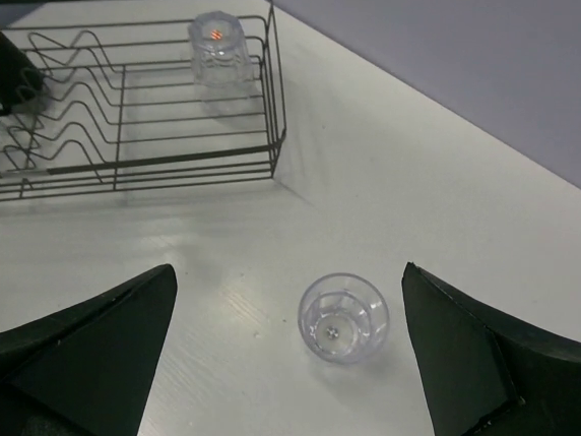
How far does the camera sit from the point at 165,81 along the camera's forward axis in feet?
1.92

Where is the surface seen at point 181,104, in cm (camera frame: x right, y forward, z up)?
(-15.3, 56.7, 16.0)

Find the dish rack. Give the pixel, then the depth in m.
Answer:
(151, 95), 0.574 m

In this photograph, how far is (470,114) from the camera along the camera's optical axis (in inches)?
22.23

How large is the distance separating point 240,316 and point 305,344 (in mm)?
78

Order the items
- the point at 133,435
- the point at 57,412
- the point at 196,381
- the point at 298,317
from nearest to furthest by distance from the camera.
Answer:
the point at 57,412 < the point at 133,435 < the point at 196,381 < the point at 298,317

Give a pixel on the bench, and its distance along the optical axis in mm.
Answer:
(426,186), 521 mm

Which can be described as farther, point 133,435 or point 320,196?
point 320,196

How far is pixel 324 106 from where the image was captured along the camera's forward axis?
577 millimetres

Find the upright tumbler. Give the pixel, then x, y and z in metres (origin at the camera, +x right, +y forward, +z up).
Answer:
[342, 316], at (0.059, 0.445, -0.111)

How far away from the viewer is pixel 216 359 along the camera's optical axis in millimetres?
423

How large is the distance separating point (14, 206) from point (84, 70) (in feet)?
0.75

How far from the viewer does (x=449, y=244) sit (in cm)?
48.6

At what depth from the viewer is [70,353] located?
8.4 cm

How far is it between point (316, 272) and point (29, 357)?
0.41 meters

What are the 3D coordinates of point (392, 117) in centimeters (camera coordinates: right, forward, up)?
(14.7, 57.1, 14.4)

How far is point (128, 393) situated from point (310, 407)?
333 millimetres

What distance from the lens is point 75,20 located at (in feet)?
2.10

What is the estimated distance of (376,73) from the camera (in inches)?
23.92

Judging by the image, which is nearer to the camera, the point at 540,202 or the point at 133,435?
the point at 133,435
